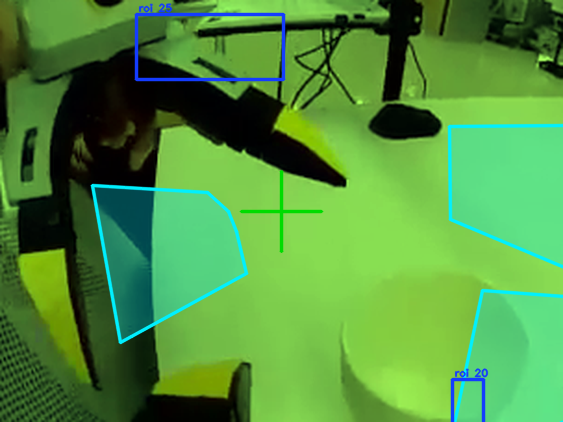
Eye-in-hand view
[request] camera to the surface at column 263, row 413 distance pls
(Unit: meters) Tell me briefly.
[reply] 0.226 m, roughly.
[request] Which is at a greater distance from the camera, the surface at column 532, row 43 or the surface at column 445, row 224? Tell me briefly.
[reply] The surface at column 532, row 43 is further.
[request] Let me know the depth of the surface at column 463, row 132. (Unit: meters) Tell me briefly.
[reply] About 0.529 m from the camera.
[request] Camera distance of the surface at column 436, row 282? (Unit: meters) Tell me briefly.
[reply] Close to 0.156 m.
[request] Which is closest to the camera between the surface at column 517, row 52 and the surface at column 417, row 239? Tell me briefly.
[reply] The surface at column 417, row 239, it seems.
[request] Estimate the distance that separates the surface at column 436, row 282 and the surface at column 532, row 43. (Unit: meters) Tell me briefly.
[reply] Roughly 5.527 m.
